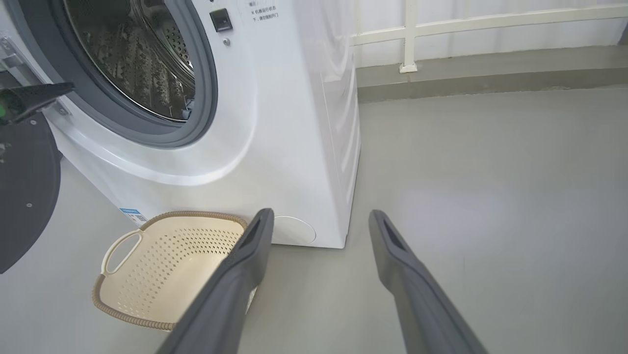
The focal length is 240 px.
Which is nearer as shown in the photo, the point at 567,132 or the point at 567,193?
the point at 567,193

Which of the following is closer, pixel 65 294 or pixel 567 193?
pixel 567 193

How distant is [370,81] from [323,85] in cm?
77.2

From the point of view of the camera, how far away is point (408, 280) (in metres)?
0.069

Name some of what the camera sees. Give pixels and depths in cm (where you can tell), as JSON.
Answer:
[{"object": "basket", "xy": [196, 215], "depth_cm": 53.6}, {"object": "washing machine door", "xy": [24, 196]}]

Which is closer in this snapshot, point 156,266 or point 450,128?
point 156,266

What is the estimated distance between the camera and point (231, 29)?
0.912 ft

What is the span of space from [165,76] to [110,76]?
0.323 ft

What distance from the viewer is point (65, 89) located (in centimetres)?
38.9

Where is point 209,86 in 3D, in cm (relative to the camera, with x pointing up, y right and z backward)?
(12.6, -14.5, -33.8)

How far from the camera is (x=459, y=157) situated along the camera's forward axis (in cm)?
69.7

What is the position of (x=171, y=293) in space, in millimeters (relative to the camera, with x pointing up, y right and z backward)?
(-275, -331, -560)

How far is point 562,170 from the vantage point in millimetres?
587

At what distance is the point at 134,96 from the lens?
19.20 inches

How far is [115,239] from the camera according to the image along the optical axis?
727mm

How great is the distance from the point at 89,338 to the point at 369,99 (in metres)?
1.124

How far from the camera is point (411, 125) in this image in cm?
86.2

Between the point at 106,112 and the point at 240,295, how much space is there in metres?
0.534
